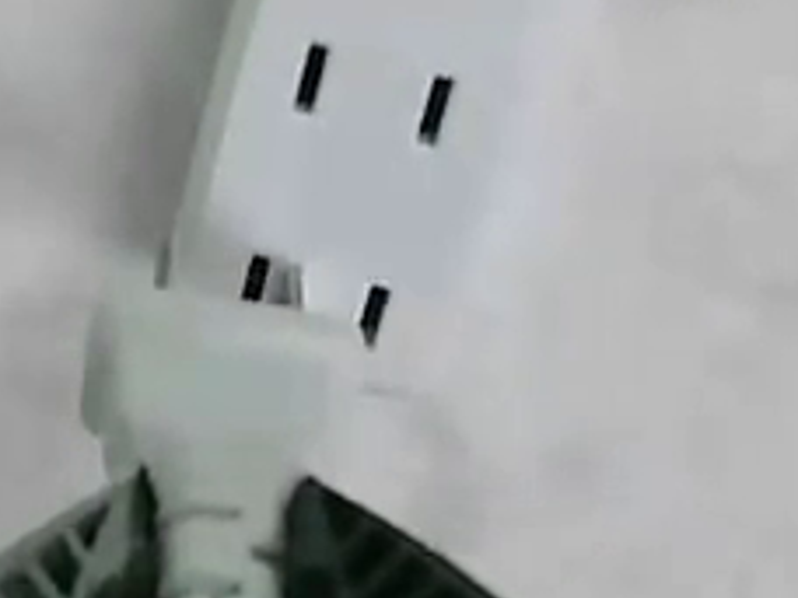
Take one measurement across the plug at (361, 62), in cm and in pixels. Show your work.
Real size ~ 3.2 cm
Edge pixels: (229, 21), (520, 111)
Size in pixels = sqrt((520 - 229)**2 + (111 - 21)**2) = 305 px
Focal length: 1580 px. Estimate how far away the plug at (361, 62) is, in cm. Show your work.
Depth = focal length * real size / size in pixels = 1580 * 3.2 / 305 = 16.6 cm
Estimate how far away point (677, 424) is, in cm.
17.7
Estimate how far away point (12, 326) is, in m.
0.17
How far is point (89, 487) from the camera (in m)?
0.18
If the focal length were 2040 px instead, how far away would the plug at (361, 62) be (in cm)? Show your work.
Depth = focal length * real size / size in pixels = 2040 * 3.2 / 305 = 21.4 cm
